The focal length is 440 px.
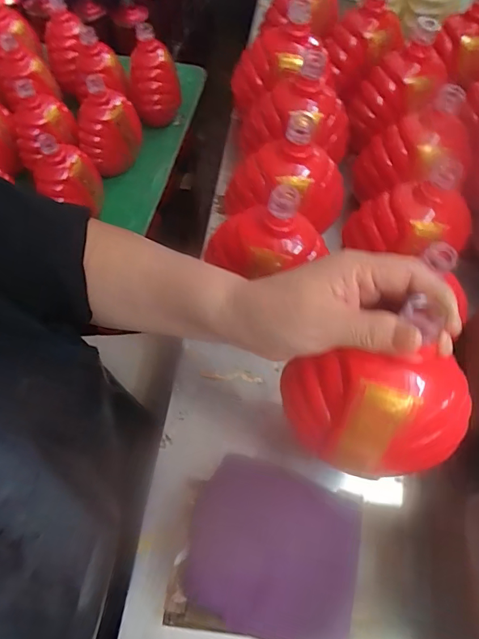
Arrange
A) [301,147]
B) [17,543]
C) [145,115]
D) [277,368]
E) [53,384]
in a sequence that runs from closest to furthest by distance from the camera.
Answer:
[17,543], [53,384], [301,147], [277,368], [145,115]

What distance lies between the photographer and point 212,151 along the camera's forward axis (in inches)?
55.61

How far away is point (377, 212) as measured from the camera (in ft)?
1.538

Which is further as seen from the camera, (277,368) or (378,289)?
(277,368)

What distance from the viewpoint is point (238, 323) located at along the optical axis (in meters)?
0.305

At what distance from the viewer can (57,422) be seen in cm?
28.7

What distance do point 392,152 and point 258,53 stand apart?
209 mm

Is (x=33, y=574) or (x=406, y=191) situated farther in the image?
(x=406, y=191)

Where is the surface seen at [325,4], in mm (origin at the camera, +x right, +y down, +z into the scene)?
(120, -438, 612)

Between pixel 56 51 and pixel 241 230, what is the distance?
25.99 inches

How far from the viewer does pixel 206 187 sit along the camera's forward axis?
135.8 centimetres

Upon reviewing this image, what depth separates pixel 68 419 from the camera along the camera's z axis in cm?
29.9

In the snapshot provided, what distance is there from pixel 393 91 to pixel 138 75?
45.8cm

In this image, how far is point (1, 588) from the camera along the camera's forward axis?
24.1 cm

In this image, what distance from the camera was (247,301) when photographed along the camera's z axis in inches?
11.73

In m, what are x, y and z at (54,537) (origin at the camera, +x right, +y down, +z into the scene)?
(-0.112, 0.132, 0.266)

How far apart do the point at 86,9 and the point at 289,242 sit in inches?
34.03

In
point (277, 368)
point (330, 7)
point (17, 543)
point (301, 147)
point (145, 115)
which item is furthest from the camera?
point (145, 115)

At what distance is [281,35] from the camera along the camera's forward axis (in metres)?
0.552

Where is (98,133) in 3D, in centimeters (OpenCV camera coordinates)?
(-23.3, -30.7, 72.6)

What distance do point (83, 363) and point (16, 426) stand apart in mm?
85

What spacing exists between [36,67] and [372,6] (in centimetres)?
55.1

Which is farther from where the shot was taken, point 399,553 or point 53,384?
point 399,553
